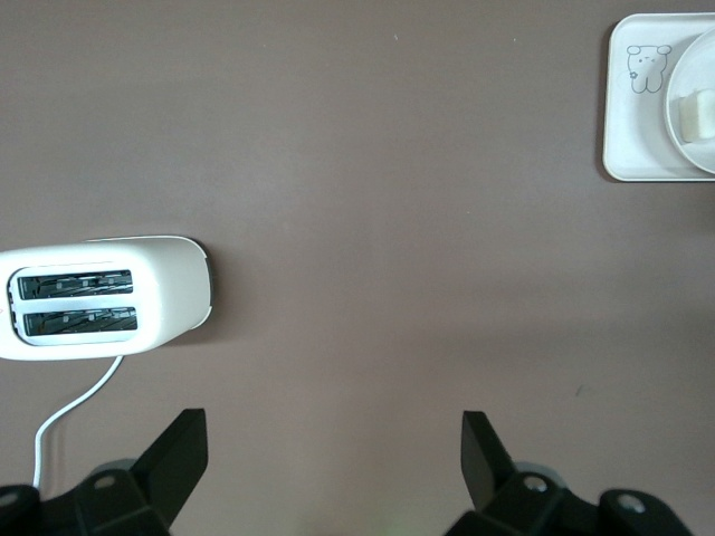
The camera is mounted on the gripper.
Question: What's the distance to the tray near (639, 106) from the camera position? Answer in meters. No need to be exact. Leave out the unit.
Answer: 0.60

Question: What is the direct line distance between the tray near (639, 106) and the spot at pixel (523, 72)? Answer in meters. No need to be exact. Leave out the unit.
Answer: 0.17

Question: Checking: how far is the spot at pixel (255, 317) from my camera right now? Answer in meters. No need to be exact. Leave out the unit.
Answer: 0.63

Question: How far away does the spot at pixel (251, 44) sit from the point where this was shot? Answer in meters. No need to be exact. Leave out the unit.
Answer: 0.59

Question: Estimate the distance between the camera and the spot at pixel (504, 295). Answer in meters. No need to be exact. Leave out the unit.
Answer: 0.63

Question: need distance the spot at pixel (142, 58) to the spot at pixel (426, 30)
Answer in meters. No need to be exact. Leave out the unit.
Answer: 0.39

Question: What distance is the spot at pixel (523, 72) from the camera at? Answer in meters. No need to be exact. Leave out the unit.
Answer: 0.60

Question: Please determine how far apart the spot at pixel (584, 434) and the spot at pixel (504, 295) are. Answer in meters. No need to be exact. Leave out the unit.
Answer: 0.25

